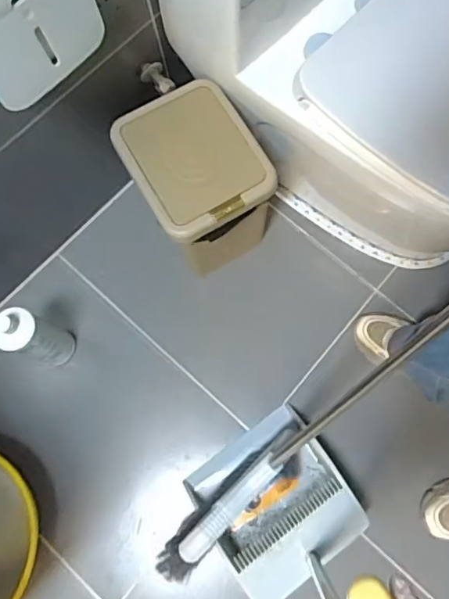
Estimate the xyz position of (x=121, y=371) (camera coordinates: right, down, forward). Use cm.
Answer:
(-20.9, 14.2, 117.8)

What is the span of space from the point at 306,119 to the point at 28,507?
0.837 meters

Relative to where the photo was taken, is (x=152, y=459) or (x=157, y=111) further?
(x=152, y=459)

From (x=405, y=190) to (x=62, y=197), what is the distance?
71.5cm

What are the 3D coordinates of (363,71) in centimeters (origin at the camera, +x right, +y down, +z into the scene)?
(23.6, -38.6, 86.1)

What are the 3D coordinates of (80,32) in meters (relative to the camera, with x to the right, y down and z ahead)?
(-0.170, -0.323, 0.637)

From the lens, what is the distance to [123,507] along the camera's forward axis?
1.097 meters

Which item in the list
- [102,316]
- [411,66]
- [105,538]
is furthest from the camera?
[102,316]

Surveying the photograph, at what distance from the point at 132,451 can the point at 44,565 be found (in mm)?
248

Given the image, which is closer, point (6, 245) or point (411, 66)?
point (411, 66)

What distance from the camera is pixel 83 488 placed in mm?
1090

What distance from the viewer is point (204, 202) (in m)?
0.881

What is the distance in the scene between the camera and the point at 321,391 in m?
1.138

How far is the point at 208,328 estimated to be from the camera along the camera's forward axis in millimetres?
1248

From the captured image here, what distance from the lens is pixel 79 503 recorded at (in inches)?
42.68

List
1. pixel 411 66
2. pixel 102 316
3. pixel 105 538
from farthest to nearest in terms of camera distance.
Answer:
pixel 102 316
pixel 105 538
pixel 411 66

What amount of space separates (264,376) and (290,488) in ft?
0.766

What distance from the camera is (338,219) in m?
1.226

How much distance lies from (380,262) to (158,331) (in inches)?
20.39

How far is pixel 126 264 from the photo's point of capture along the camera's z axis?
125.2cm

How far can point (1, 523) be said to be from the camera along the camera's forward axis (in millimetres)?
1135

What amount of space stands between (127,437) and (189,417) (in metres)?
0.128

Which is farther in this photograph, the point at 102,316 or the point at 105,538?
the point at 102,316
